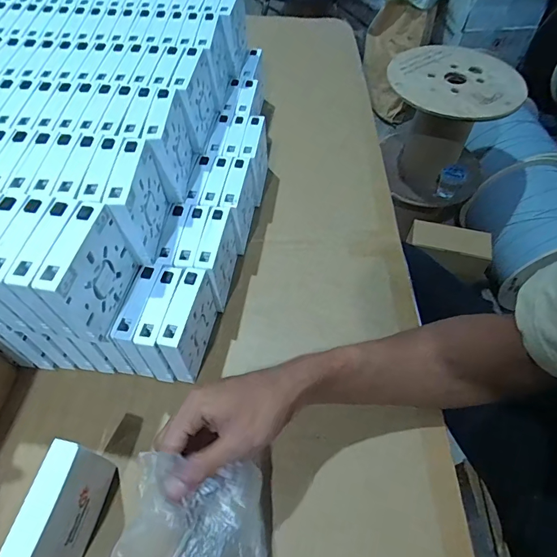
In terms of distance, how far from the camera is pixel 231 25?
1.777 ft

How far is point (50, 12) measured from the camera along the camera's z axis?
0.523 meters

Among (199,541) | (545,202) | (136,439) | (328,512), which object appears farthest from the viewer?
(545,202)

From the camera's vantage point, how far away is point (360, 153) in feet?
2.218

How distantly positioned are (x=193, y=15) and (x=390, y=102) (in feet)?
4.730

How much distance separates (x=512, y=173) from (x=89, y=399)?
4.215 ft

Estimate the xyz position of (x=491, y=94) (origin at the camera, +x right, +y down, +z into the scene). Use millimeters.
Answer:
(537, -466, 1023)

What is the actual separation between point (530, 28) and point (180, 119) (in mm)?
1934

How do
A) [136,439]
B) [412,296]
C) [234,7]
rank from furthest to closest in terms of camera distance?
1. [234,7]
2. [412,296]
3. [136,439]

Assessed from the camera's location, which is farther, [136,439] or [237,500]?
[136,439]

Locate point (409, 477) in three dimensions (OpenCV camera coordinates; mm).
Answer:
(119, 180, 366)

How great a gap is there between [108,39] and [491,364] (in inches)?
21.85

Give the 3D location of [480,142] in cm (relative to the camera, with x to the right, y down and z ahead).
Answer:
(66.0, -44.4, 131.9)

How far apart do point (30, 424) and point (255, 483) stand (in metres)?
0.232

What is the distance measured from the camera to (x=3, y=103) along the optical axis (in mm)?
414

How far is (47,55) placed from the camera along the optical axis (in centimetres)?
46.6

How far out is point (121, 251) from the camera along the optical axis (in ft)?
1.209

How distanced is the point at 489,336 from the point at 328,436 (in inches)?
6.93

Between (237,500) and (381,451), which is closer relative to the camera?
(237,500)

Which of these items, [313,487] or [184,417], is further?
[313,487]

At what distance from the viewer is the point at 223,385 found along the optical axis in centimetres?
32.5

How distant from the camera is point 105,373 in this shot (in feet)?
1.385

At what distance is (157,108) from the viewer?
0.406 m
